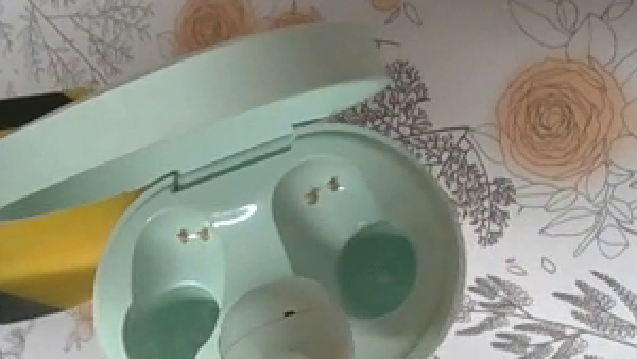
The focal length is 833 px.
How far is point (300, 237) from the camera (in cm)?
12.3
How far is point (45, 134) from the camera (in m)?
0.098
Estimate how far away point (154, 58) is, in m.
0.361
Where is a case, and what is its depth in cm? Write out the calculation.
Location: (386, 242)
Edges: (93, 306), (419, 164)
Apparent size = sqrt((419 - 93)**2 + (306 - 164)**2) = 356 px
Actual size ~ 5.5 cm
Depth = focal length * actual size / apparent size = 833 * 5.5 / 356 = 12.9 cm
